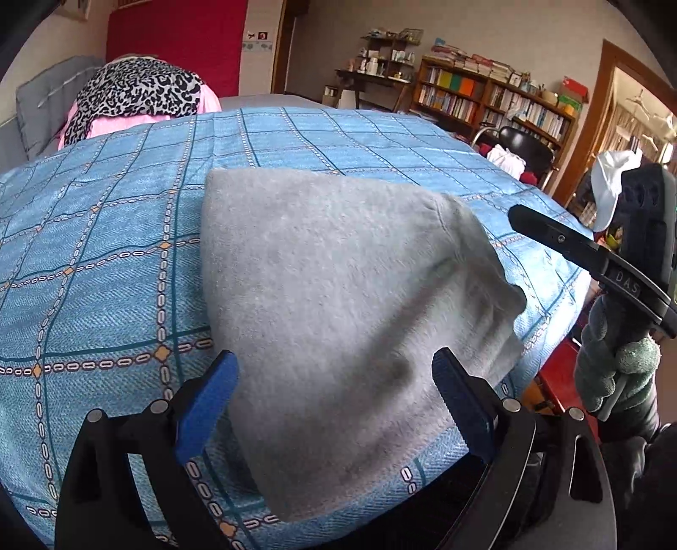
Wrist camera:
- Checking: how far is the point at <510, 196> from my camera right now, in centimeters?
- Approximately 48.1 centimeters.
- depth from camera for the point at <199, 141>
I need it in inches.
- Approximately 17.6 inches.
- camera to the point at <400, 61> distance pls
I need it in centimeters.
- Approximately 216.9 centimeters.
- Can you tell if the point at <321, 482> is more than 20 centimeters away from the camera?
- No.
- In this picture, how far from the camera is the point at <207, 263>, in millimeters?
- Approximately 153 millimeters.
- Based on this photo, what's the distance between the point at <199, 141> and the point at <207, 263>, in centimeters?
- Approximately 46.0 centimeters.
